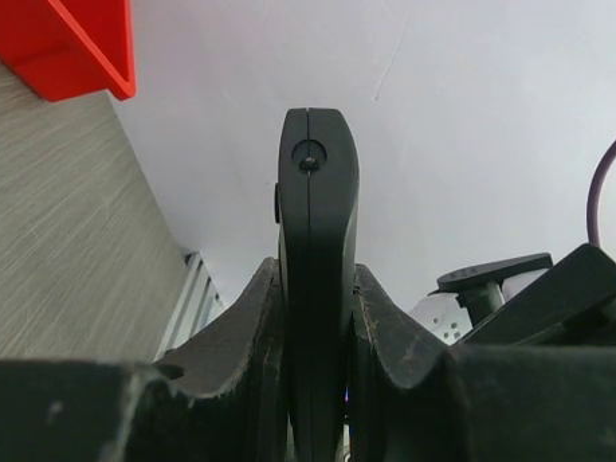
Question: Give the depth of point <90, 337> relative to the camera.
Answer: 44.2 centimeters

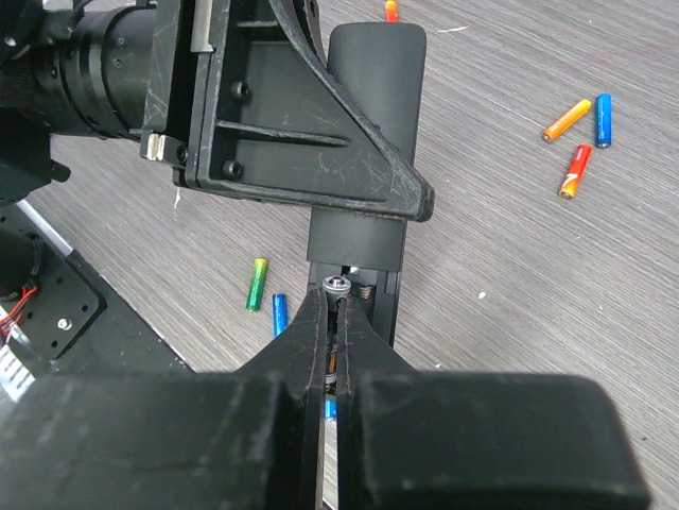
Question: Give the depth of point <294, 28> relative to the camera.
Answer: 14.8 centimeters

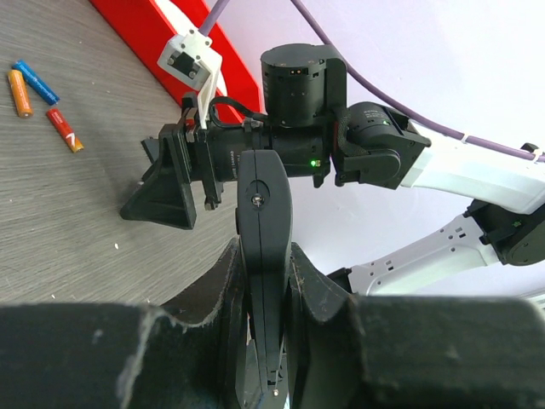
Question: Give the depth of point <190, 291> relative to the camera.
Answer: 8.6 centimeters

